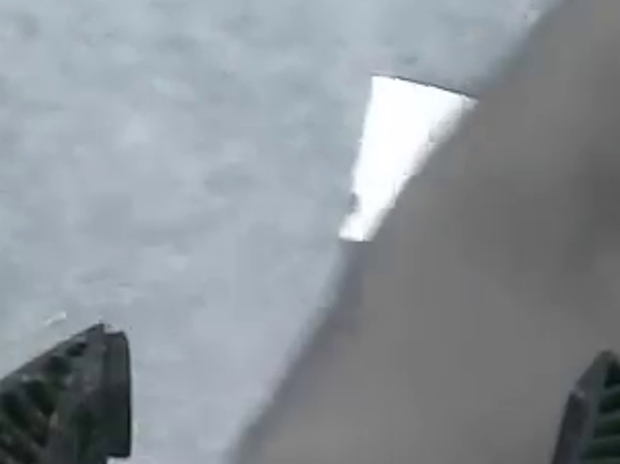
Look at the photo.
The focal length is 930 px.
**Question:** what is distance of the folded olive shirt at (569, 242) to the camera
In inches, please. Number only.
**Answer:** 9.6

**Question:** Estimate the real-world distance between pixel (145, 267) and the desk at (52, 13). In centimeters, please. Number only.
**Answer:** 7.4

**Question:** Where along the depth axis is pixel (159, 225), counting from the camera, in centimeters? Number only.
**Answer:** 25.8

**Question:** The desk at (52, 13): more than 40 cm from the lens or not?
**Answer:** nope

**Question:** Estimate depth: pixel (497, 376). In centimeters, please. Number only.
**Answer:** 23.9

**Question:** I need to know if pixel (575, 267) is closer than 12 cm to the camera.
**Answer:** nope

